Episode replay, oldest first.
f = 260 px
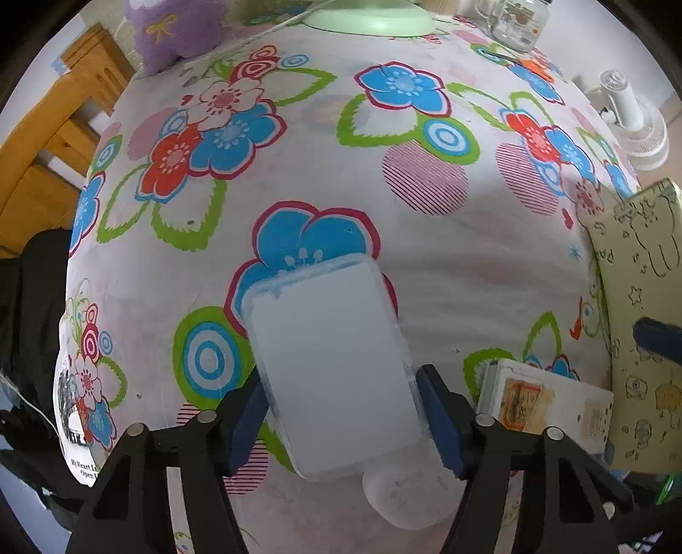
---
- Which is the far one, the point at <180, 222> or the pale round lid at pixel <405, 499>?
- The point at <180, 222>, it's more distant.
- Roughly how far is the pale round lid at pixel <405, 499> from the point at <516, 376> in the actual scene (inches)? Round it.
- Best guess: 3 inches.
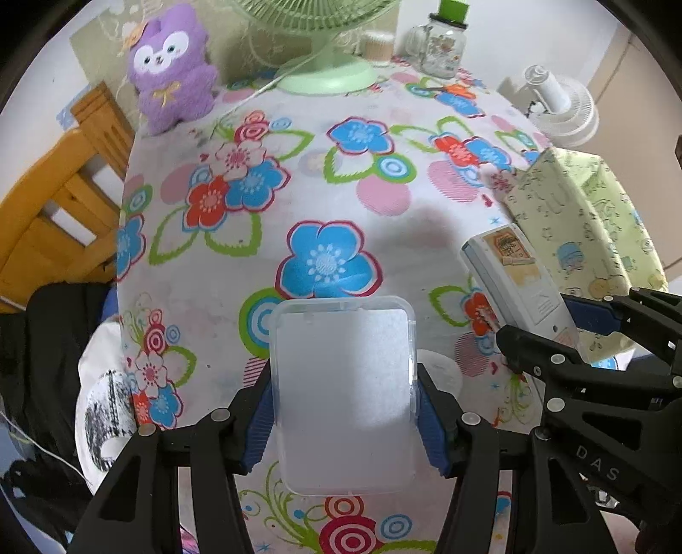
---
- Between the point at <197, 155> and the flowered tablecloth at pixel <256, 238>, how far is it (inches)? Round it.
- It comes to 7 inches.
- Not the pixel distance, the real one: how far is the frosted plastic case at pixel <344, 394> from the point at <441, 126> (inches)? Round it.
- They're about 14 inches apart.
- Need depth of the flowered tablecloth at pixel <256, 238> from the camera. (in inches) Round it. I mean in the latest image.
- Somewhere near 9 inches.
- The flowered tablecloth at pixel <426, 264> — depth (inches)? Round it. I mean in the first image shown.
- 5 inches, roughly.
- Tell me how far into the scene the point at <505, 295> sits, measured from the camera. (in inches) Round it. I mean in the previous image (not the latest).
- It's roughly 5 inches from the lens.
